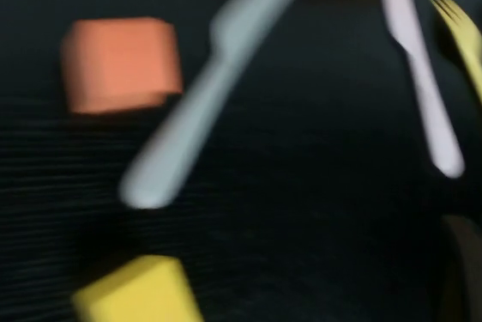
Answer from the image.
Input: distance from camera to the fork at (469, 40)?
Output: 432 mm.
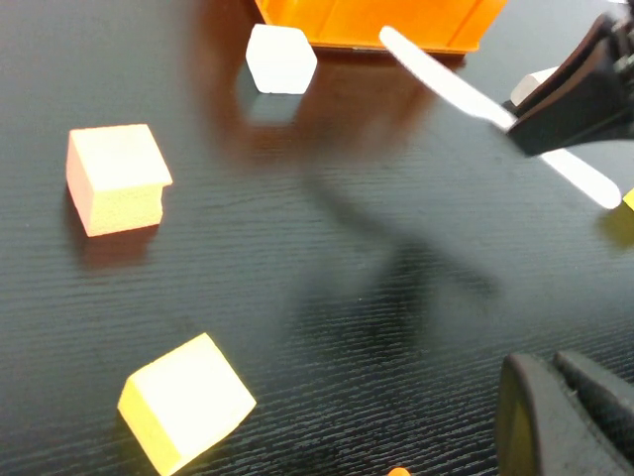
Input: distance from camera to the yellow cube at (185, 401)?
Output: 230 mm.
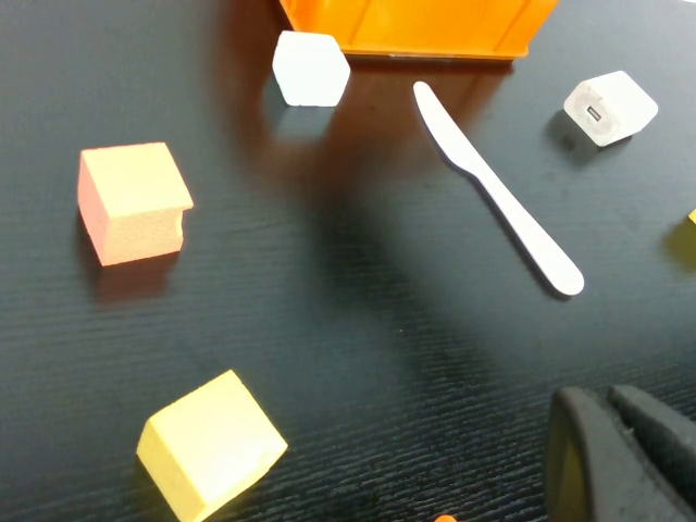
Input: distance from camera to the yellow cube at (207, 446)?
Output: 230 mm.
